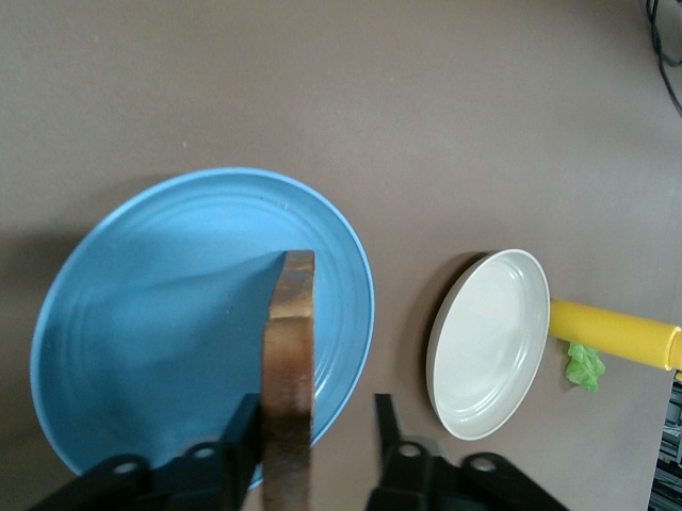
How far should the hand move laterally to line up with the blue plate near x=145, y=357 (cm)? About 9.9 cm to the left, I think.
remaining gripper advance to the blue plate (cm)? 6.2 cm or so.
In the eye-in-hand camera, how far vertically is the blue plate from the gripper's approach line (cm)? About 0.3 cm up.
